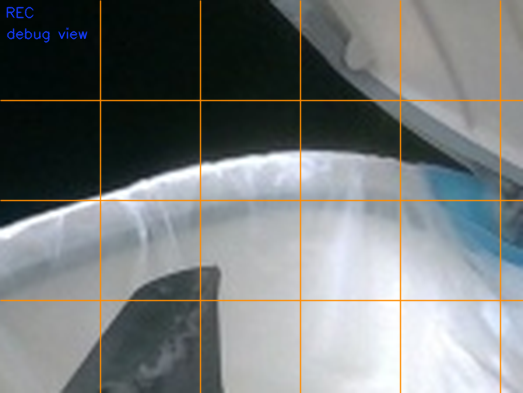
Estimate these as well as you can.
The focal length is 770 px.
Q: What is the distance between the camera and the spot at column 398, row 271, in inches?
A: Approximately 11 inches.
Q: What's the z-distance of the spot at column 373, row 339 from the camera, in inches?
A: Roughly 11 inches.
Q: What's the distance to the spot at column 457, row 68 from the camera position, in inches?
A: That's 8 inches.
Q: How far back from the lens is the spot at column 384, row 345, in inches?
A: About 11 inches.
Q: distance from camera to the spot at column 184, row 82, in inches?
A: Depth: 18 inches.
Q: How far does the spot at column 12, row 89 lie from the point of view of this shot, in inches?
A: The depth is 19 inches.
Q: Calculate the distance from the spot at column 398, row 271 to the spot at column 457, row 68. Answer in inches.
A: It's about 3 inches.
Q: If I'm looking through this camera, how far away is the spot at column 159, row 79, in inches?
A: 18 inches from the camera.
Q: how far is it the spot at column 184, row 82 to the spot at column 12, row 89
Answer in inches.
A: Straight line: 4 inches.
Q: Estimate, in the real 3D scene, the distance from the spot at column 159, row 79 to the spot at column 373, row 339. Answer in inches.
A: Approximately 9 inches.
